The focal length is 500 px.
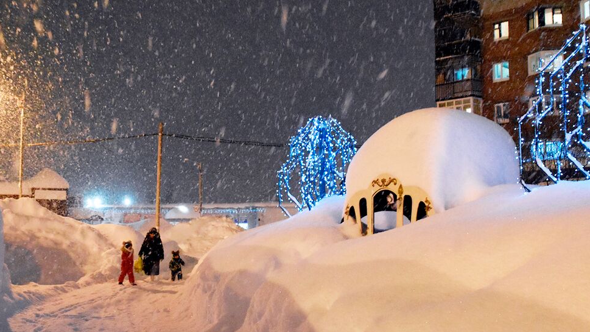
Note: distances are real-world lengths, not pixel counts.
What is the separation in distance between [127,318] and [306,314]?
5604 millimetres

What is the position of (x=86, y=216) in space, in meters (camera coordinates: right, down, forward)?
(-19.13, 4.66, 47.54)

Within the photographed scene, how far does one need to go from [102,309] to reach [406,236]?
755 cm

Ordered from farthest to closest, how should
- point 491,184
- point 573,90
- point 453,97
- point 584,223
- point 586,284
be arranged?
point 453,97
point 573,90
point 491,184
point 584,223
point 586,284

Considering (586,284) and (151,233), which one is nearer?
(586,284)

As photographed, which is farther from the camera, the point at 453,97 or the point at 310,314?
the point at 453,97

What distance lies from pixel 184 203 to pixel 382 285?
217 ft

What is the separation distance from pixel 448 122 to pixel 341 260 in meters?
5.72

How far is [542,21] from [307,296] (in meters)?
23.1

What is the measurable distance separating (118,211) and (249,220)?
645 inches

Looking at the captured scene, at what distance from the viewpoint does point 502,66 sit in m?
25.6

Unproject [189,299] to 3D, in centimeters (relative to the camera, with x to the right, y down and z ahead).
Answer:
(-243, 308, 1177)

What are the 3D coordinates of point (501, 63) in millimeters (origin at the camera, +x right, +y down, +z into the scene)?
(10877, -5418, 25628)

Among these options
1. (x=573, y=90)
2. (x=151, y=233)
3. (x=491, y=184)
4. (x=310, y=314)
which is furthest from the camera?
(x=573, y=90)

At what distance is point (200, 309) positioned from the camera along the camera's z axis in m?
10.5

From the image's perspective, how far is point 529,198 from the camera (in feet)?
24.5

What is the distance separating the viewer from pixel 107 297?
1286 cm

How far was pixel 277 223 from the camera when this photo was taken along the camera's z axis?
13.9m

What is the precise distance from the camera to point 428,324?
4.57 metres

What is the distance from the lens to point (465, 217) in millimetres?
7513

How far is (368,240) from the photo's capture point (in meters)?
7.97

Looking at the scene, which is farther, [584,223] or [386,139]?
[386,139]

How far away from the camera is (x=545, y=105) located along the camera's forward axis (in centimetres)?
2352
